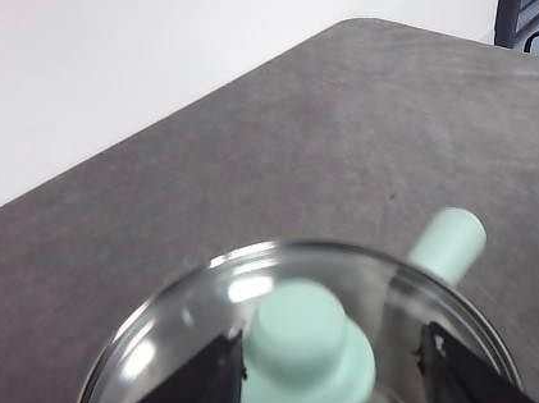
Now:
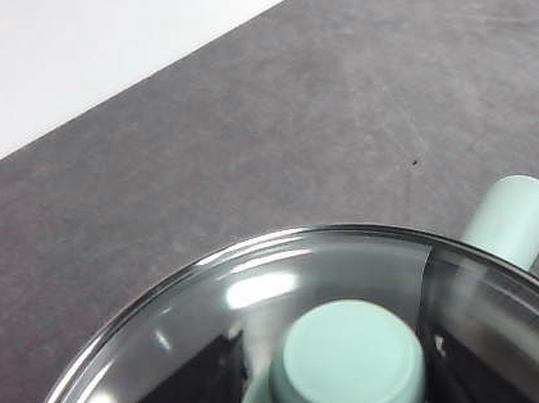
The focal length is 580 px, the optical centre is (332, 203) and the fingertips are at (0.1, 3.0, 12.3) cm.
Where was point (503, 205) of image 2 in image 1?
[440, 232]
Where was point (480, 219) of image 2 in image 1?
[422, 243]
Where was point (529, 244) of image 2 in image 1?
[457, 264]
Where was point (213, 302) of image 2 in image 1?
[218, 296]
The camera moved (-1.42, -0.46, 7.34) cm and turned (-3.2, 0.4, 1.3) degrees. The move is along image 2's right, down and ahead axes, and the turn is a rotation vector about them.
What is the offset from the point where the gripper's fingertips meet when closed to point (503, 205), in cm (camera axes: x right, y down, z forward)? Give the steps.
Match in image 1: (440, 232)
Lens distortion: small
Corrected for the turn = (440, 232) rotated by (3.2, -0.4, -1.3) degrees = (436, 197)
Shift in x = 436 - 503 = -67 px
Pixels from centre = 436 - 332 = 104 px
Depth = (focal length * move right - pixels from centre * move ahead) / shift = (580 * (-1.42) - 104 * 7.34) / (-67) = (-823.6 - 763.36) / (-67) = -1586.96 / (-67) = 23.7 cm
Right of the camera = (x - centre x) * depth / focal length = (503 - 332) * 23.7 / 580 = 7.0 cm
Down from the camera = (y - centre y) * depth / focal length = (205 - 203) * 23.7 / 580 = 0.1 cm
From the fingertips = (right, down, depth) - fingertips = (7.0, 0.1, 23.7) - (0.1, 3.0, 12.3) = (6.9, -2.9, 11.4) cm
Between the fingers? no
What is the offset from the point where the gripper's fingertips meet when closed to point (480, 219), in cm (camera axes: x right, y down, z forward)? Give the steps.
Match in image 1: (422, 243)
Lens distortion: small
Corrected for the turn = (422, 243) rotated by (3.2, -0.4, -1.3) degrees = (418, 209)
Shift in x = 418 - 480 = -62 px
Pixels from centre = 418 - 332 = 86 px
Depth = (focal length * move right - pixels from centre * move ahead) / shift = (580 * (-1.42) - 86 * 7.34) / (-62) = (-823.6 - 631.24) / (-62) = -1454.84 / (-62) = 23.5 cm
Right of the camera = (x - centre x) * depth / focal length = (480 - 332) * 23.5 / 580 = 6.0 cm
Down from the camera = (y - centre y) * depth / focal length = (219 - 203) * 23.5 / 580 = 0.6 cm
From the fingertips = (right, down, depth) - fingertips = (6.0, 0.6, 23.5) - (0.1, 3.0, 12.3) = (5.9, -2.4, 11.2) cm
Between the fingers? no
